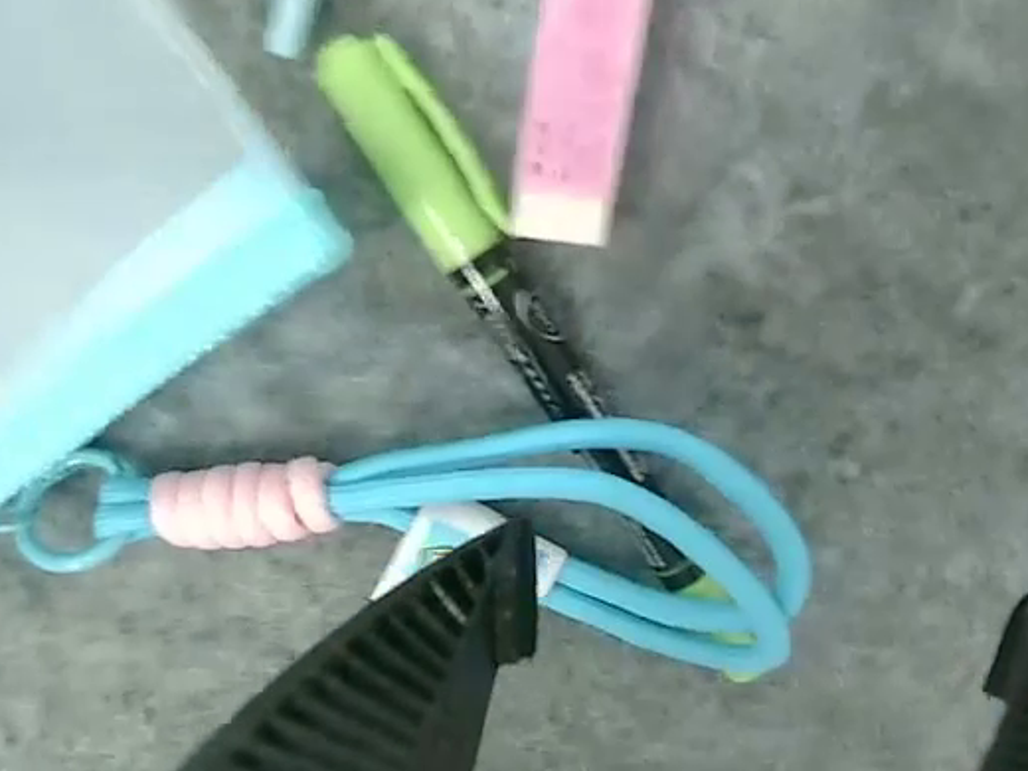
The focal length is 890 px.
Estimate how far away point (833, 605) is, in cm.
17.8
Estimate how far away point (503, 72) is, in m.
0.150
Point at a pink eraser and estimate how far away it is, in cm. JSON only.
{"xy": [584, 82], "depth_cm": 13.8}
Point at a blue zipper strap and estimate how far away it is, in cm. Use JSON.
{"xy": [584, 485], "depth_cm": 14.9}
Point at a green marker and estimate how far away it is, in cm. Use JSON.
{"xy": [443, 192], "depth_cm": 14.5}
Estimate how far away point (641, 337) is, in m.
0.162
